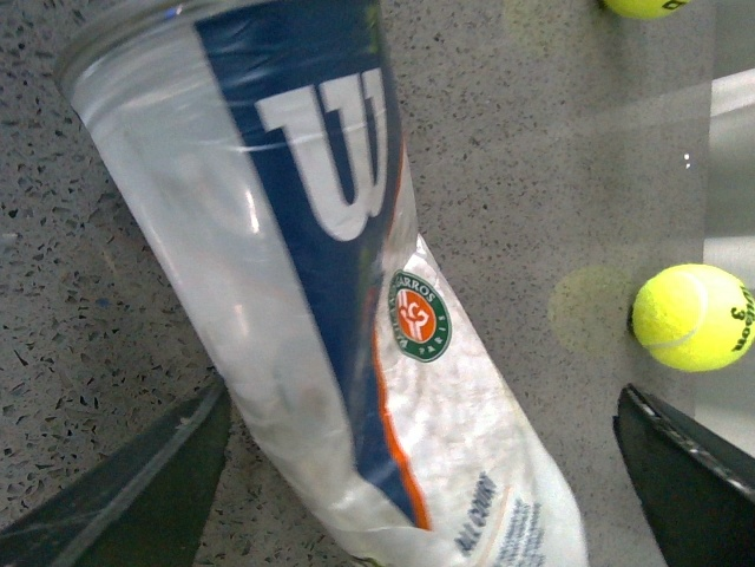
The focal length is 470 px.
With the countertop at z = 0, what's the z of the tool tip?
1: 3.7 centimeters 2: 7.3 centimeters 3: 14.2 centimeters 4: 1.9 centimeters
2: 7.3 centimeters
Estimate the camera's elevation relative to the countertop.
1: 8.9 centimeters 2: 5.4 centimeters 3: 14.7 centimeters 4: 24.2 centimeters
3: 14.7 centimeters
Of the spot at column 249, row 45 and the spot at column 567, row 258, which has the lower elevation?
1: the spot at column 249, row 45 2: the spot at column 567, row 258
2: the spot at column 567, row 258
